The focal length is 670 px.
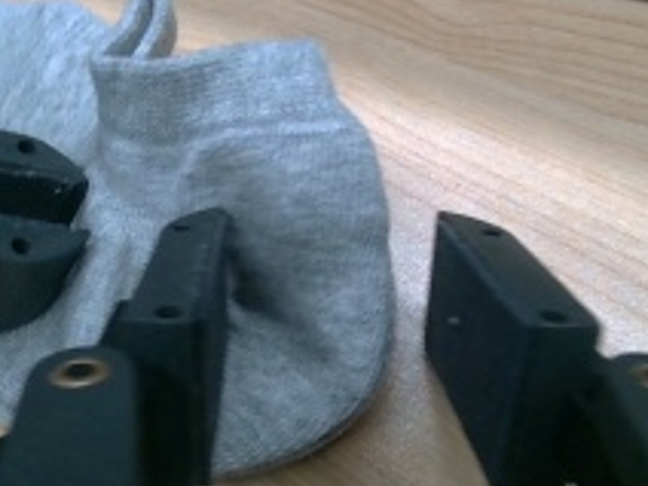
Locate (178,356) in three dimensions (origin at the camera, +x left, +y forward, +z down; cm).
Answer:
(1.5, 6.6, 1.1)

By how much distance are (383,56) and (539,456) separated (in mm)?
98

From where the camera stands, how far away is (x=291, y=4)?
15.8 cm

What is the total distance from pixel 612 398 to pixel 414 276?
57 millimetres

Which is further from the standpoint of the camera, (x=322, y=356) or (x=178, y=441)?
(x=322, y=356)

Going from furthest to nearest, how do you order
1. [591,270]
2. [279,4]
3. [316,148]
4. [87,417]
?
[279,4] → [591,270] → [316,148] → [87,417]

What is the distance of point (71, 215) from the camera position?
10.4 cm

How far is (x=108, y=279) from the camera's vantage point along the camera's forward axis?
0.098m

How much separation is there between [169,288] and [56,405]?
0.059ft

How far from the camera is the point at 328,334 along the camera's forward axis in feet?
0.293

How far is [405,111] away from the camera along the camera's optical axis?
13.7 cm

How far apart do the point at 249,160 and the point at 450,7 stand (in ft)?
0.278

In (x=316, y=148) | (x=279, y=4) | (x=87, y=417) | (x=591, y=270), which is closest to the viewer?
(x=87, y=417)

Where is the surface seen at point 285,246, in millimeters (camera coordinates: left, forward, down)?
(5, 88, 0)

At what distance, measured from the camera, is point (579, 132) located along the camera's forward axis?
13.0cm

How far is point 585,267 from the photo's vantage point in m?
0.116

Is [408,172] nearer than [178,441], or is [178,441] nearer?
[178,441]

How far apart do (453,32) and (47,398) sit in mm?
120

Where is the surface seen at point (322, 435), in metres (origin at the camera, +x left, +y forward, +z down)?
(0.000, 0.093, 0.027)

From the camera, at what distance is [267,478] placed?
0.334 feet

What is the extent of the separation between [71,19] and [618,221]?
0.376 feet

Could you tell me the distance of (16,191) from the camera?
9.8 centimetres
